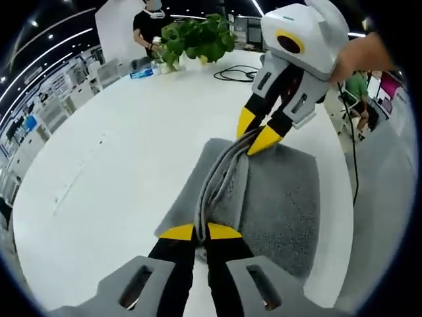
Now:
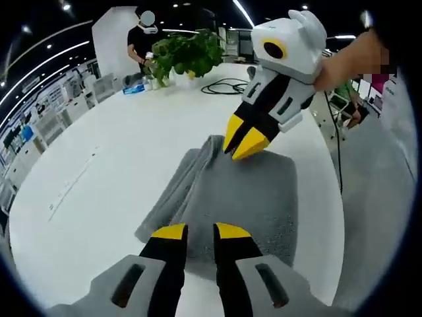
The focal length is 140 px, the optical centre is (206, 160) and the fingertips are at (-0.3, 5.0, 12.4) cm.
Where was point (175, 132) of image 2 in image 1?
[189, 119]
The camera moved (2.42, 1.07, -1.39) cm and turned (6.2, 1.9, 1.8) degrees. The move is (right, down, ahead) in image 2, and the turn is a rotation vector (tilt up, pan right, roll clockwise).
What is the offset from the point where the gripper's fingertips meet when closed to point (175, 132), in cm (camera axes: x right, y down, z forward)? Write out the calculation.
In image 1: (189, 119)
Lens distortion: small
Corrected for the turn = (189, 119) rotated by (-6.2, -1.9, -1.8) degrees = (184, 135)
Disparity in x = 184 - 175 = 9 px, too small to triangulate
Depth by eye ≈ 33.1 cm
Right of the camera ≈ -7.8 cm
Down from the camera ≈ -6.9 cm
Offset = (right, down, depth) - fingertips = (-7.8, -6.9, 33.1) - (-0.3, 5.0, 12.4) = (-7.5, -11.9, 20.7) cm
Would closing now pinch that exact spot? no
